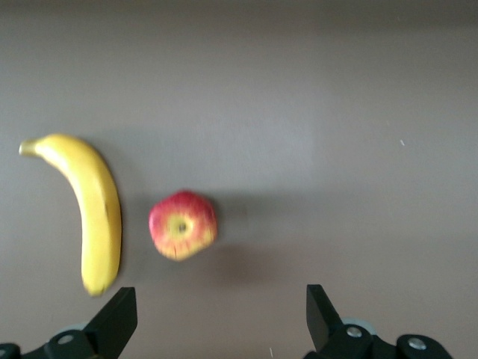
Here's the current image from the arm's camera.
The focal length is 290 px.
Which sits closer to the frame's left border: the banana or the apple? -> The banana
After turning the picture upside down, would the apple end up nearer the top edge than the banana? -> Yes
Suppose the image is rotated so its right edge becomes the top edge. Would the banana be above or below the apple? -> Below
